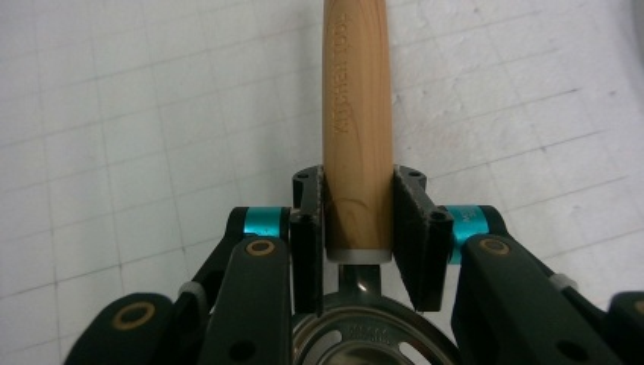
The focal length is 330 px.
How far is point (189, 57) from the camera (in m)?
0.141
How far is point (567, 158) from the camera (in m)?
0.128
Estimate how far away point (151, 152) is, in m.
0.130
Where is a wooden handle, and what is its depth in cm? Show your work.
Position in the image: (356, 84)
Opposite edges: (324, 132), (391, 132)
Apparent size = 391 - 324 = 67 px
Real size ≈ 1.9 cm
Depth = focal length · real size / apparent size = 330 · 1.9 / 67 = 9.4 cm
